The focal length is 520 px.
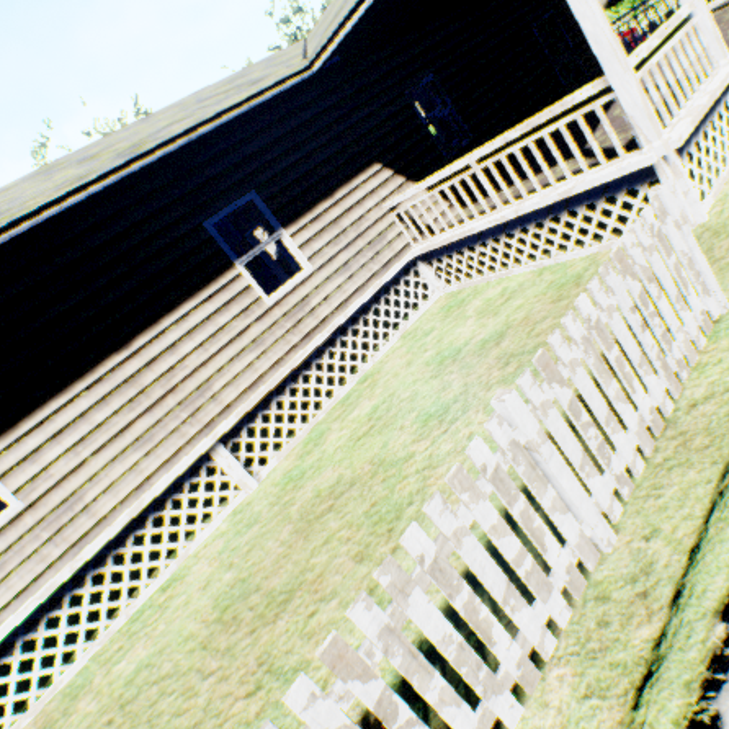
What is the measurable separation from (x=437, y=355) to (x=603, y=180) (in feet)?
10.8

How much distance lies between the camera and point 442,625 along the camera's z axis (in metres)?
2.69

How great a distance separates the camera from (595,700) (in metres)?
2.79

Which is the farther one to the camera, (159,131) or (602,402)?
(159,131)

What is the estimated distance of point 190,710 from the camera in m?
4.97

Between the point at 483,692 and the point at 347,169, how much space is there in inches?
327

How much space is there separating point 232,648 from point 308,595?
2.86 feet

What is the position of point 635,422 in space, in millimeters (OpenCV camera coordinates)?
(1899, 394, 3595)

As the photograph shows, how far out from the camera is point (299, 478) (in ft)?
24.4

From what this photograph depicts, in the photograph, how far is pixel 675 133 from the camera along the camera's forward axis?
18.2 ft

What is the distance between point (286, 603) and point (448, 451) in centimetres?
211

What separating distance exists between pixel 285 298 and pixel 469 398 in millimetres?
3761

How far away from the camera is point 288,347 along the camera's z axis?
27.9ft

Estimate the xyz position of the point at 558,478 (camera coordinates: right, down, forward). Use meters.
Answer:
(1.18, 0.67, 3.17)

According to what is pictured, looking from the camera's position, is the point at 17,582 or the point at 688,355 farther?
the point at 17,582

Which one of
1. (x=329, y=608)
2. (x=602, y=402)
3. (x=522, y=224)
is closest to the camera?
(x=602, y=402)

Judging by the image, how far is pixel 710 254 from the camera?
523cm

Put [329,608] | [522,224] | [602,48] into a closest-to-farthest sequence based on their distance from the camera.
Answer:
[329,608], [602,48], [522,224]

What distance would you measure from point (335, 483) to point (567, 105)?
5.40 metres

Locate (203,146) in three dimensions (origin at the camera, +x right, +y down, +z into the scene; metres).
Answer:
(-2.47, -3.40, 7.96)

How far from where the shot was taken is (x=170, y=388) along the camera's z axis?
763cm

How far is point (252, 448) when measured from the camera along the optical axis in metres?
9.86
